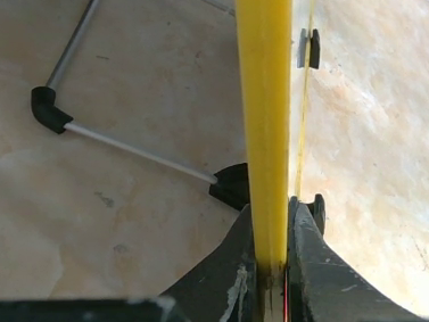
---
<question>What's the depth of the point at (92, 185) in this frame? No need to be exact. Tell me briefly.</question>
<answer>25 centimetres or so.</answer>
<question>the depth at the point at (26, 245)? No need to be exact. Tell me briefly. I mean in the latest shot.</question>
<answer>Its depth is about 22 centimetres.</answer>
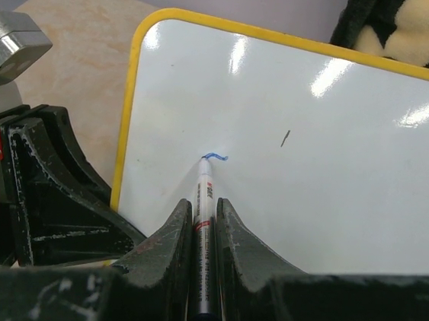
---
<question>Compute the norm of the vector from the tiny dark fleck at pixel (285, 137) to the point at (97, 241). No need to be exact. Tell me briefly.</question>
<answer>Somewhere around 14 centimetres.</answer>
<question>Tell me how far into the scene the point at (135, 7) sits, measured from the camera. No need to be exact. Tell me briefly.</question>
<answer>About 60 centimetres from the camera.</answer>
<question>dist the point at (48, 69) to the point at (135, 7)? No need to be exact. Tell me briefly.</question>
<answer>About 21 centimetres.</answer>
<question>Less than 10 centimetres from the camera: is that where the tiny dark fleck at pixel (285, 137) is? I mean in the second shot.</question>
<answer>No</answer>
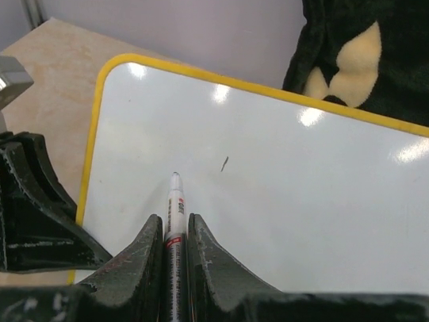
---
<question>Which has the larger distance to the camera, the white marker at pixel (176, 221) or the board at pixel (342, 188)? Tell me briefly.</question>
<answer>The board is farther.</answer>
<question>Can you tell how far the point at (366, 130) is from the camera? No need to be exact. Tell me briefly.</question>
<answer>Depth: 22 centimetres.</answer>
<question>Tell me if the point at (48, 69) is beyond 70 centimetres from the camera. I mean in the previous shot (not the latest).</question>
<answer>No</answer>
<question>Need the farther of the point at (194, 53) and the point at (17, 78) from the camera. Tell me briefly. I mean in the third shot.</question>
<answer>The point at (194, 53) is more distant.</answer>
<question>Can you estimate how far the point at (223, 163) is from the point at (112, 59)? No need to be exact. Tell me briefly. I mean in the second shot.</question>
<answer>~38 centimetres</answer>
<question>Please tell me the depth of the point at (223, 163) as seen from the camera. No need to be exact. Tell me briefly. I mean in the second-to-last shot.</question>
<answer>About 21 centimetres.</answer>
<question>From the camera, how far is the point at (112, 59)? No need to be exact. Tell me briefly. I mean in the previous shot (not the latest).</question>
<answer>It's roughly 52 centimetres from the lens.</answer>
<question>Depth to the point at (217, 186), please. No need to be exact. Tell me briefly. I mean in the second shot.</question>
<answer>Maybe 22 centimetres.</answer>
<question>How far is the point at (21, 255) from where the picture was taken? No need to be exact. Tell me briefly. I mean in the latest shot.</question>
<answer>Close to 25 centimetres.</answer>
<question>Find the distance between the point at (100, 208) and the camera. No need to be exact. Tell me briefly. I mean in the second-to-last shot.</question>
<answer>Maybe 22 centimetres.</answer>
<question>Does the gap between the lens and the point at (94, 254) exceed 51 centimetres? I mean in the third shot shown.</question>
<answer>No</answer>
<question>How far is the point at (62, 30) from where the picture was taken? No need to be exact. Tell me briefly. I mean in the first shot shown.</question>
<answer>Somewhere near 29 centimetres.</answer>
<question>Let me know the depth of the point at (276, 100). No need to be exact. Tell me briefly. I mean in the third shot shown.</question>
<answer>23 centimetres from the camera.</answer>
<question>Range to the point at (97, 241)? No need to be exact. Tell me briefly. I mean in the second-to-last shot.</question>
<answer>The depth is 23 centimetres.</answer>
